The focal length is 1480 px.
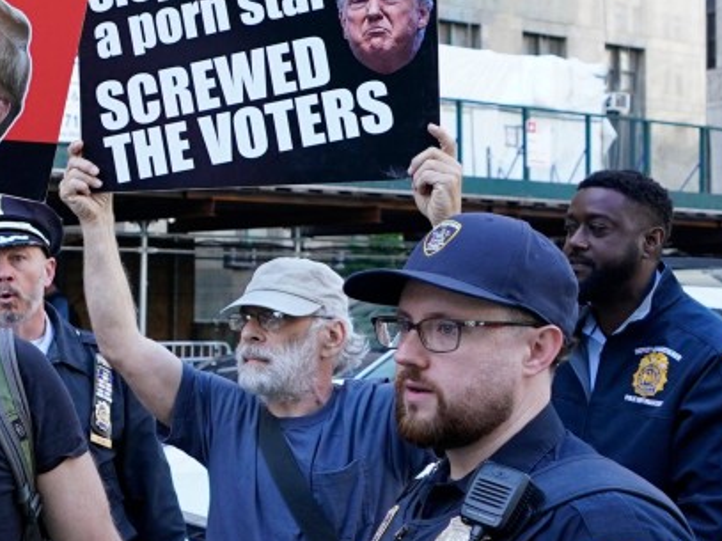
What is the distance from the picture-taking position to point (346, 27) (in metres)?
3.78

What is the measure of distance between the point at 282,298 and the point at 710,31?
5740 cm

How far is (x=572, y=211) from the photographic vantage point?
4.56 metres

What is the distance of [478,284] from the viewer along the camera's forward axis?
2.29 metres

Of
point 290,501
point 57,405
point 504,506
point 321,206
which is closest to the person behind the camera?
point 504,506

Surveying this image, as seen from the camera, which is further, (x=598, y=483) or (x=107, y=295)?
(x=107, y=295)

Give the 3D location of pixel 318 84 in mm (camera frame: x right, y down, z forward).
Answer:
(-109, -470, 3768)

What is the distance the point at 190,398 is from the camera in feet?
13.1

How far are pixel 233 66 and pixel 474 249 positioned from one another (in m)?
1.61

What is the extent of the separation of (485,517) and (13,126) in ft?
4.94

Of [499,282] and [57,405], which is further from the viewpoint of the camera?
[57,405]

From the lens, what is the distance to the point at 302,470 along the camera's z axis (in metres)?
3.71

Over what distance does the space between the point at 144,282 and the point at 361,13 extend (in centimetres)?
1650

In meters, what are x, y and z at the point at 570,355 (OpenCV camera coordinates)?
(0.60, 0.25, 4.31)

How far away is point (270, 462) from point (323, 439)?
152 mm

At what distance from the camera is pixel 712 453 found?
3.98m

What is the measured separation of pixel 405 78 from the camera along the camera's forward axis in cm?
374

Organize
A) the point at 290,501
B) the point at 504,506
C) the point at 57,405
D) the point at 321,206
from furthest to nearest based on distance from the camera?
the point at 321,206
the point at 290,501
the point at 57,405
the point at 504,506

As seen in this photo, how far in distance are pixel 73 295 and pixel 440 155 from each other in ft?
69.0

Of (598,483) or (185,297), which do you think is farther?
(185,297)

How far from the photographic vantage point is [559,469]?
7.30 ft

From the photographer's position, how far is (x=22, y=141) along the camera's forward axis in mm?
3134

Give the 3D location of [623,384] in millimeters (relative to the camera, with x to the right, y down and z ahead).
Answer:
(719, 313, 4128)
